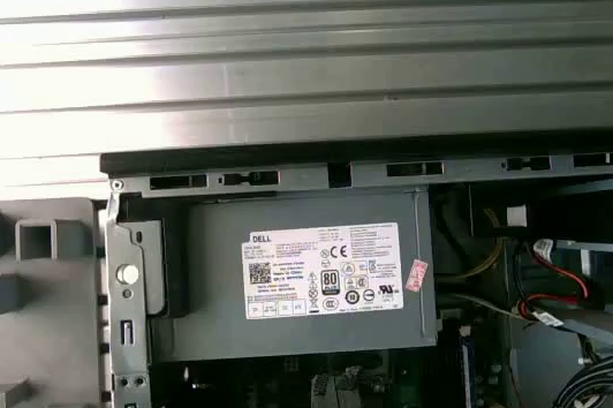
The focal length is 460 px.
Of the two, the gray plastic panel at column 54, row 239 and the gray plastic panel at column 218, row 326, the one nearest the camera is the gray plastic panel at column 218, row 326.
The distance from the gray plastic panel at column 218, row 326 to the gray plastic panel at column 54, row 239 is 0.185 metres.
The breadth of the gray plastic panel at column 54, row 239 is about 0.029 metres.
